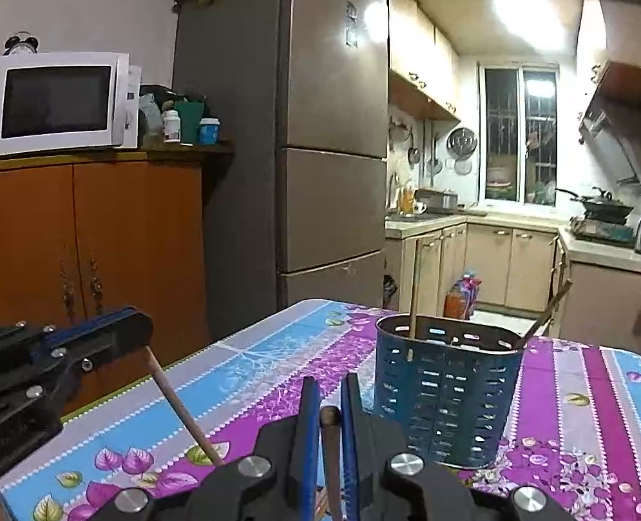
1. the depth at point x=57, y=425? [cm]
10.8 cm
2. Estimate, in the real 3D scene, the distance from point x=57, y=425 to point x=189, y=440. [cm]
33.5 cm
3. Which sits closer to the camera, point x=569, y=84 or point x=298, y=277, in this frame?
Point x=298, y=277
